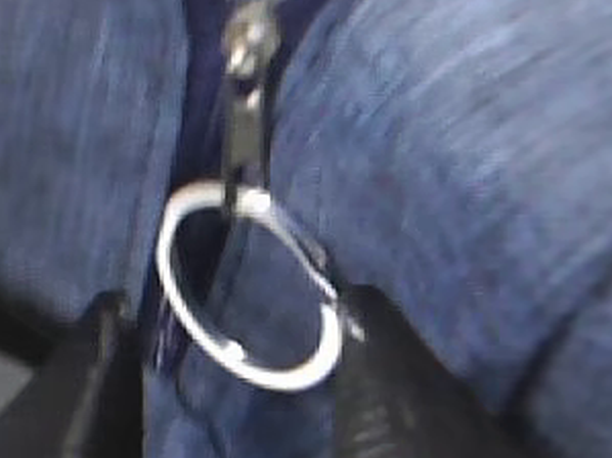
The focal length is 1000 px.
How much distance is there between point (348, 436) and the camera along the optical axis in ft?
0.355

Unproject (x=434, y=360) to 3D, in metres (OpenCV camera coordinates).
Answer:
(0.012, 0.013, 0.100)

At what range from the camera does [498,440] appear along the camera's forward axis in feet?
0.287

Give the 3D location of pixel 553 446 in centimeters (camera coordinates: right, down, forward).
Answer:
(2.3, 2.0, 9.7)

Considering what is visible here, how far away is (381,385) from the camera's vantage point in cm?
9.6

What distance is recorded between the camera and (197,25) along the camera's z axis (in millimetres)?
123

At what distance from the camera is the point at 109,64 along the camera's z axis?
0.132 metres

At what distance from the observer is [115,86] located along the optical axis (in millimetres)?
133

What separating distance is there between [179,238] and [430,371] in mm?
49

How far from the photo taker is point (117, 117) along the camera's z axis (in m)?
0.134

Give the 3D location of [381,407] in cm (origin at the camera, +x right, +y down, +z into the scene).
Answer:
(0.7, 1.6, 9.4)

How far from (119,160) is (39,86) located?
17mm

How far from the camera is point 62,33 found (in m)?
0.135

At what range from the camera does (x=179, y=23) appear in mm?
123

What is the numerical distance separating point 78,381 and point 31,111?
0.198 ft
